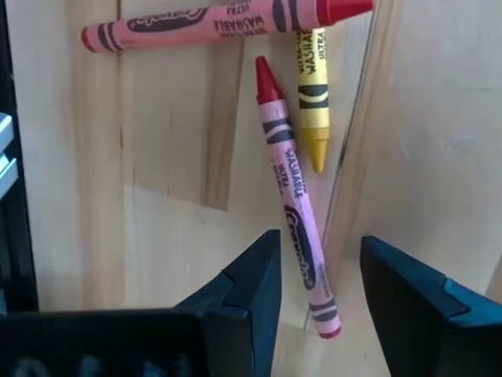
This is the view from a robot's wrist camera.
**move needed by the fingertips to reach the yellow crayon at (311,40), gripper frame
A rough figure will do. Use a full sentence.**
Shift 1 centimetre to the left, 6 centimetres up and 1 centimetre back.

